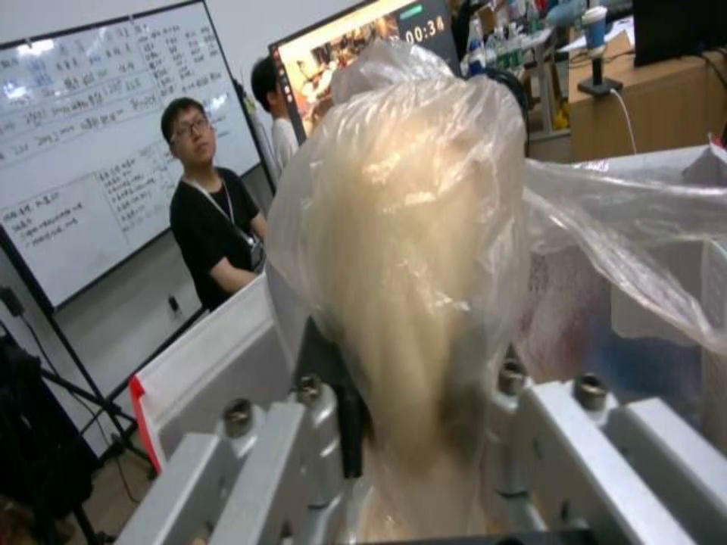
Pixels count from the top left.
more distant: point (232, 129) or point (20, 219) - point (232, 129)
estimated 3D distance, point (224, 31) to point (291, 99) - 1.8m
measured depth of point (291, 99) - 1.2m
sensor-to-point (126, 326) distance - 2.2m
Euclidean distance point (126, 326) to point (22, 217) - 0.7m
